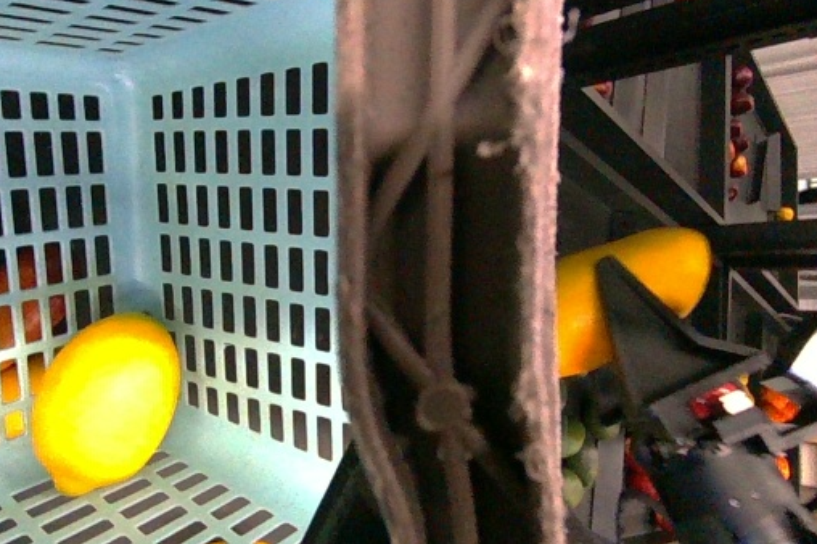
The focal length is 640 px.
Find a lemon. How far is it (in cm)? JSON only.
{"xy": [106, 398], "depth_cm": 29.5}
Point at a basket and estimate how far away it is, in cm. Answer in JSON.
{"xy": [227, 197], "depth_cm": 30.1}
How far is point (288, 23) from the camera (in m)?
0.256
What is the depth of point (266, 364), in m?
0.305
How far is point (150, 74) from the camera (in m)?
0.315
